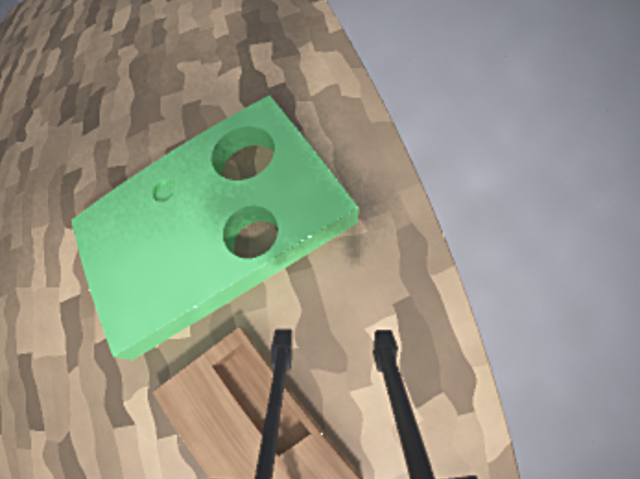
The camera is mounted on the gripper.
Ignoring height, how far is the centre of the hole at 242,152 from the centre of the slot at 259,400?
184 mm
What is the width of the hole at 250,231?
40 mm
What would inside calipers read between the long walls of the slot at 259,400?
27 mm
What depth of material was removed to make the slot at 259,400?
15 mm
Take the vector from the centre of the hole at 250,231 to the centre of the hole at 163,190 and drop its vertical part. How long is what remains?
84 mm
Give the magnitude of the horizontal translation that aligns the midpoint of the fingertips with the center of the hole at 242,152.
166 mm
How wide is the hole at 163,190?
21 mm
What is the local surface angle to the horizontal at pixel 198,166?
0°
